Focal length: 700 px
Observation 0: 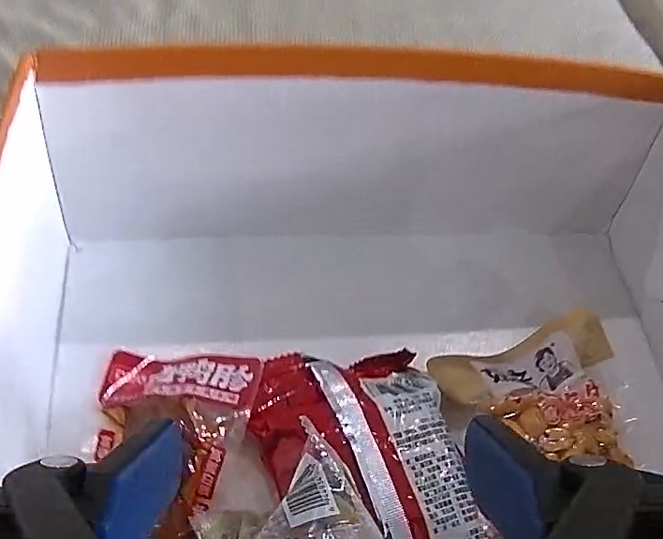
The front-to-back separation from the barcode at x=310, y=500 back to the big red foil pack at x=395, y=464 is 4.8 cm.
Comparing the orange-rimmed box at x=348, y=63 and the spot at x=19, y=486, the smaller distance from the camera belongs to the spot at x=19, y=486.
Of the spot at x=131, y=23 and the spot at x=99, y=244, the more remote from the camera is the spot at x=131, y=23.
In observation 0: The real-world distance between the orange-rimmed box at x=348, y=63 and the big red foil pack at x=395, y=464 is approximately 15.4 cm.
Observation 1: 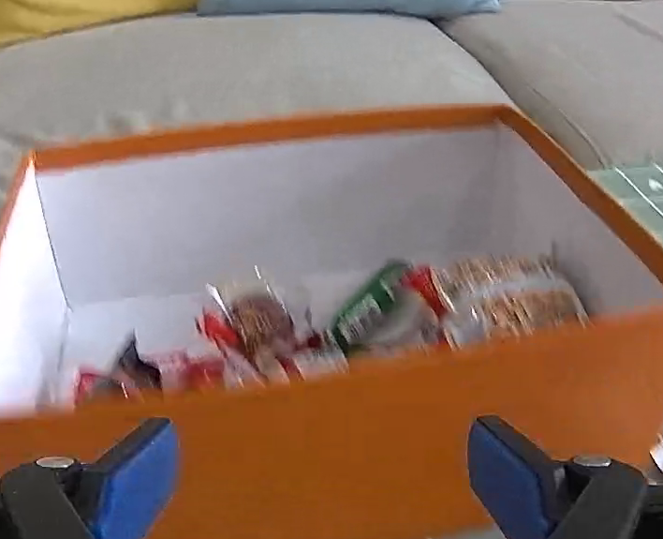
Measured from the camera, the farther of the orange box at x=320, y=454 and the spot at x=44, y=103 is the spot at x=44, y=103.
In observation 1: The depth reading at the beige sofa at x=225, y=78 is 74.3 cm.
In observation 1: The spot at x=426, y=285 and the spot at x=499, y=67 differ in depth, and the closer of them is the spot at x=426, y=285.
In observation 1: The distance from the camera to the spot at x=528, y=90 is 77.6 cm.
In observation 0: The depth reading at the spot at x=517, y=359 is 31.3 cm.
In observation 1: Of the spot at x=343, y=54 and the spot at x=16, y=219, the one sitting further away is the spot at x=343, y=54.
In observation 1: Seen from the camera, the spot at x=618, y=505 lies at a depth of 8.4 cm.
